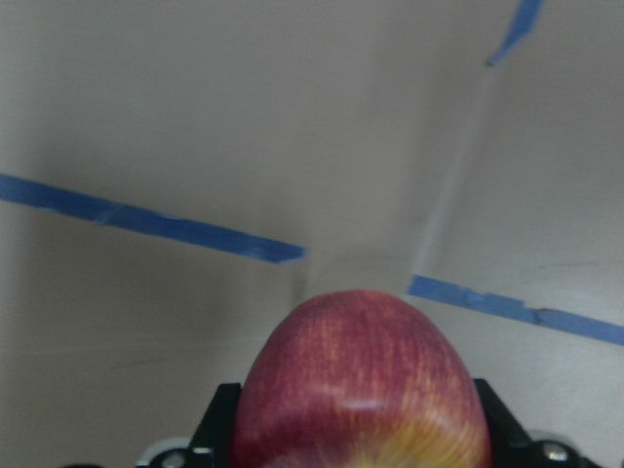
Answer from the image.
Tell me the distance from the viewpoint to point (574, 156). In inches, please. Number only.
8
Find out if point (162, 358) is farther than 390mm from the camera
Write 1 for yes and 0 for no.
0
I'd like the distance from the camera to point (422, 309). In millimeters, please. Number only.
211
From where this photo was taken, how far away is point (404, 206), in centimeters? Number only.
20
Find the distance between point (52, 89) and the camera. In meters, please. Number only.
0.17
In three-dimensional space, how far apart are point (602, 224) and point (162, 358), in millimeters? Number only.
212
